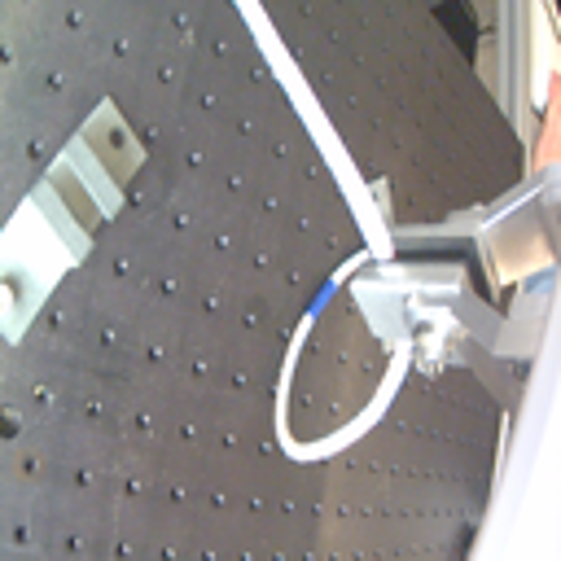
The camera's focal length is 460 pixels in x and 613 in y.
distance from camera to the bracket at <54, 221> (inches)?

6.3 in

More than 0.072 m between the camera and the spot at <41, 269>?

yes

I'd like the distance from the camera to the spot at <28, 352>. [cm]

17.7 cm

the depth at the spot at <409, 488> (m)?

0.342 m

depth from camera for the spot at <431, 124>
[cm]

35.8 cm

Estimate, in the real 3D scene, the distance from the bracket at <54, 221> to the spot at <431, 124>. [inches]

11.8 in

